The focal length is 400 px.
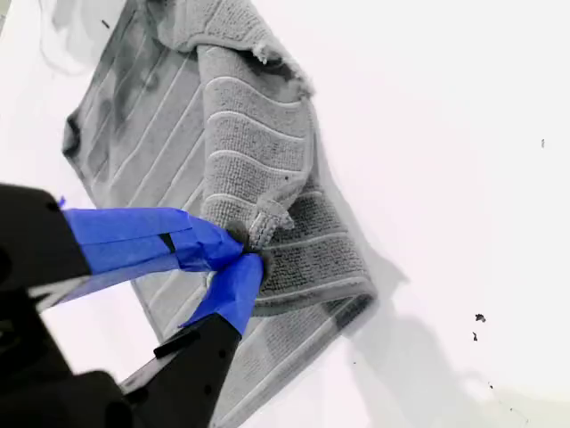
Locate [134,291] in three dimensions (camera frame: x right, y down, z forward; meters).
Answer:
(-0.118, 0.060, 0.310)

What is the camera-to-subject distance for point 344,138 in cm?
21.1

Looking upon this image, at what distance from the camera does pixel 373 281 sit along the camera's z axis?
20.3cm

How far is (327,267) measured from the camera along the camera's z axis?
181mm

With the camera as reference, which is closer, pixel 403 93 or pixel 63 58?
pixel 403 93

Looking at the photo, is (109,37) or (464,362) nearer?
(464,362)

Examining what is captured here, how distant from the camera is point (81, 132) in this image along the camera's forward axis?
0.36 metres

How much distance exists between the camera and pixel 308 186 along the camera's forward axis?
194mm

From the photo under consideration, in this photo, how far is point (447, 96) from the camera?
0.18 m

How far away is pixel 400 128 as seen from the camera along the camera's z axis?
0.637 feet

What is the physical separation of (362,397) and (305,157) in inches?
4.94

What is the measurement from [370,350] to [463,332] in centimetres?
4.8

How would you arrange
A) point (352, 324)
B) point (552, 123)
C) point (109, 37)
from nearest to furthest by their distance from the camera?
point (552, 123) < point (352, 324) < point (109, 37)

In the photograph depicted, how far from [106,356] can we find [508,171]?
12.75 inches

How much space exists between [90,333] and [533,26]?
376 mm

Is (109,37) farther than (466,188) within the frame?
Yes

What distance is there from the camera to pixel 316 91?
22.0 centimetres

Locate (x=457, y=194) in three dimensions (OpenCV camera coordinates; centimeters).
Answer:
(7.5, -0.8, 18.0)

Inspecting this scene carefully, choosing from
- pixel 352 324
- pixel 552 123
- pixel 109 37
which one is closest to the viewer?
pixel 552 123

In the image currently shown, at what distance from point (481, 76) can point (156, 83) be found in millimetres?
214

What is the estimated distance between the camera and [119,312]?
0.33m

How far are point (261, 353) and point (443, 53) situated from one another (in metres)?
0.19

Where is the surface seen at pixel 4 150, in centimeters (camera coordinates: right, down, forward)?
(-33.0, -7.4, 47.0)
